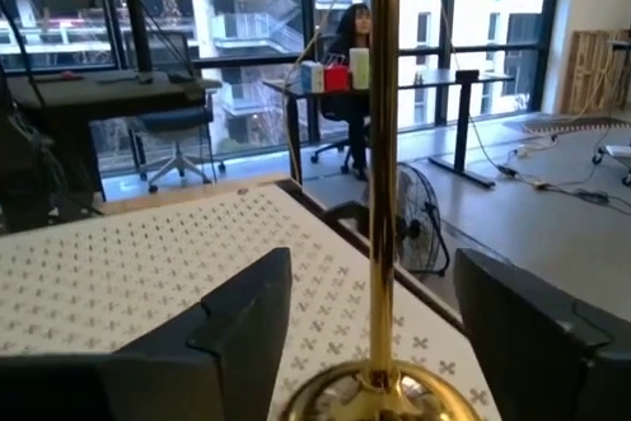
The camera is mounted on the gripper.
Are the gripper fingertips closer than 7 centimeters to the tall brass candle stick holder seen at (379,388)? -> yes
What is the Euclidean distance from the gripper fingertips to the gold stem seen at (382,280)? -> 0.5 centimeters
